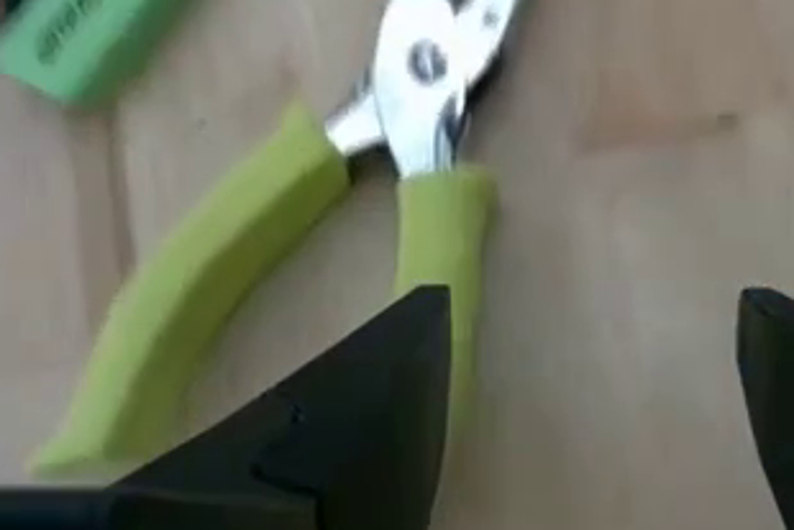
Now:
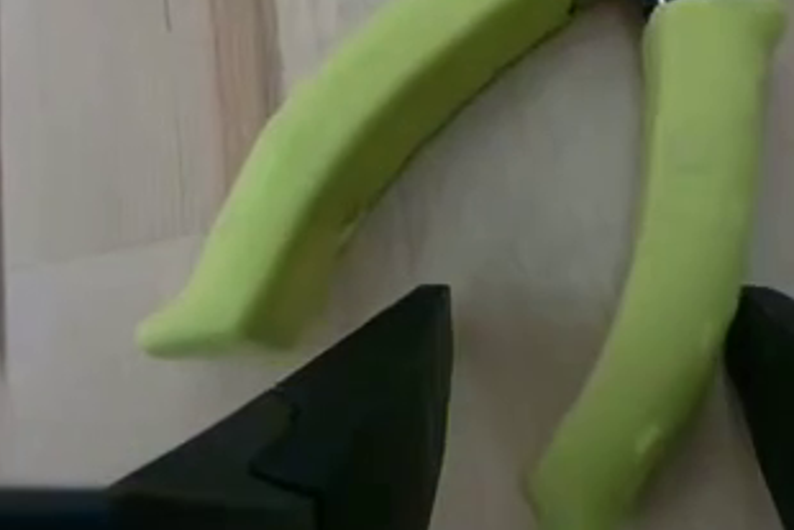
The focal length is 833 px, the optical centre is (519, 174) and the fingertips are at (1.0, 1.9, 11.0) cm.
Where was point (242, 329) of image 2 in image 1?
[105, 452]
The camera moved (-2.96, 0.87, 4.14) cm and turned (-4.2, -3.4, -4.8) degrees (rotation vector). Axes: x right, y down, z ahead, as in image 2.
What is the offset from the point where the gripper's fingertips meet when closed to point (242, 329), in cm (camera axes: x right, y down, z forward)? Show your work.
Same point in image 1: (105, 452)
Lens distortion: small
Corrected for the turn = (105, 452) rotated by (4.2, 3.4, 4.8) degrees = (154, 348)
Parallax in x = 154 - 242 = -88 px
Pixels from centre = 154 - 519 = -365 px
Depth = (focal length * move right - pixels from centre * move ahead) / parallax = (833 * (-2.96) - (-365) * 4.14) / (-88) = (-2465.68 - (-1511.1)) / (-88) = -954.58 / (-88) = 10.8 cm
Right of the camera = (x - centre x) * depth / focal length = (242 - 519) * 10.8 / 833 = -3.6 cm
Down from the camera = (y - centre y) * depth / focal length = (329 - 174) * 10.8 / 833 = 2.0 cm
Offset = (right, down, depth) - fingertips = (-3.6, 2.0, 10.8) - (1.0, 1.9, 11.0) = (-4.6, 0.1, -0.2) cm
If I closed now, would that point be between the fingertips? maybe
